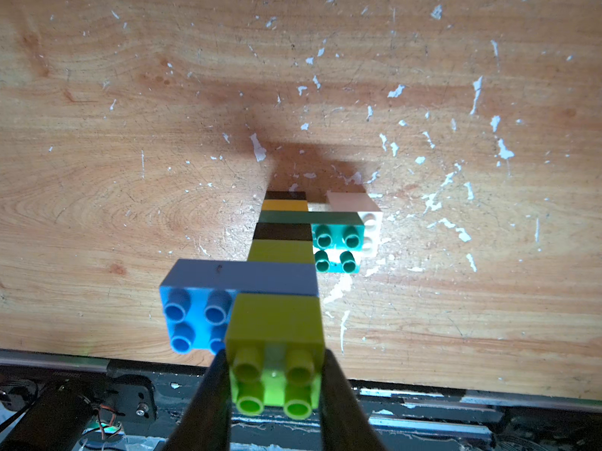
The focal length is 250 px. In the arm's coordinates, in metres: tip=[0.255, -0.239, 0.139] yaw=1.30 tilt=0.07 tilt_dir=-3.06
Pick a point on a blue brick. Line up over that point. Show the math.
Blue brick: pixel (201, 285)
Where the gripper would land: (272, 361)
Error right in the picture ≈ -0.025 m
Error up in the picture ≈ 0.027 m
Picture right, in the arm's axes = (cos(yaw), sin(yaw)) = (cos(1.30), sin(1.30)) = (0.267, 0.964)
Picture up, in the arm's axes = (-sin(yaw), cos(yaw)) = (-0.964, 0.267)
Move = error right * picture right + error up * picture up = -0.025 * (0.267, 0.964) + 0.027 * (-0.964, 0.267) = (-0.033, -0.017) m
Target = tip + move = (0.255, -0.239) + (-0.033, -0.017) = (0.222, -0.256) m
Length of the move = sqrt((-0.033)^2 + (-0.017)^2) = 0.037 m
Lined up before the move (within 0.02 m)? 0.037 >= 0.02, so no
